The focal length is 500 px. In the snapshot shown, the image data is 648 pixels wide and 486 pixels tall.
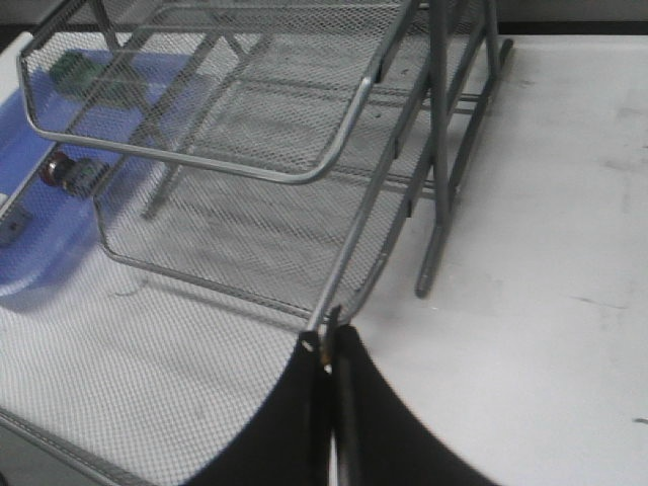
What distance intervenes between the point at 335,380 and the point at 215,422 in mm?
298

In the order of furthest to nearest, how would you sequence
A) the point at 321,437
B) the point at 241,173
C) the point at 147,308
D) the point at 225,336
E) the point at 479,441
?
the point at 147,308
the point at 225,336
the point at 479,441
the point at 241,173
the point at 321,437

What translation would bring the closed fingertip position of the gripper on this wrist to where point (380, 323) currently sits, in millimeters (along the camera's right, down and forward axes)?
(41, 36, 250)

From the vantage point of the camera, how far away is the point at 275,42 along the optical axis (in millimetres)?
324

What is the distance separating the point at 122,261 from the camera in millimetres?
421

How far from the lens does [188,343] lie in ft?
1.31

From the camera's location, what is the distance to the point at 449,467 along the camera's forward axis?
6.3cm

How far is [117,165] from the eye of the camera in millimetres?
439

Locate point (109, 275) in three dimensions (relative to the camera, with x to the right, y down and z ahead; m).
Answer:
(-0.194, 0.041, 0.461)

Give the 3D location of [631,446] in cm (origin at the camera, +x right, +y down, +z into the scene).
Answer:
(17.7, 12.3, 28.6)

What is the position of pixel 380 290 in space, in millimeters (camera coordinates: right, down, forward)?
(45, 45, 382)

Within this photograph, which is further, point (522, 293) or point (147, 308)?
point (147, 308)

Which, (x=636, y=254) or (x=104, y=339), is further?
(x=104, y=339)

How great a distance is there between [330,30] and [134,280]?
27.9 cm

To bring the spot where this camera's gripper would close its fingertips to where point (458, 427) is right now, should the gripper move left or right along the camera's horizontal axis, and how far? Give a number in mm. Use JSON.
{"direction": "right", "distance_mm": 83}

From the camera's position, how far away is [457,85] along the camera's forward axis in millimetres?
372

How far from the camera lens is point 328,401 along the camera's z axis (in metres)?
0.09

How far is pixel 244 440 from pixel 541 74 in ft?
1.57

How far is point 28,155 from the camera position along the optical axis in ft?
1.95

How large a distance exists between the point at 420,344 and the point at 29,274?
378mm

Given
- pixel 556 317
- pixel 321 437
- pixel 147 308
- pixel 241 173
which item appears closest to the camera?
pixel 321 437

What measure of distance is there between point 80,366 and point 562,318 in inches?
14.62

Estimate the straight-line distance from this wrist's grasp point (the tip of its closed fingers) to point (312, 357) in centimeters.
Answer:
2.3

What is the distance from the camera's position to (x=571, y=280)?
13.70 inches

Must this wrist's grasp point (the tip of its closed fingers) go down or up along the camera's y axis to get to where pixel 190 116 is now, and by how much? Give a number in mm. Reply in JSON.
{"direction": "up", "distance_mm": 102}

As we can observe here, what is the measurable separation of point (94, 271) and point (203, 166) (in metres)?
0.25

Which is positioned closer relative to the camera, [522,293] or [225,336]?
[522,293]
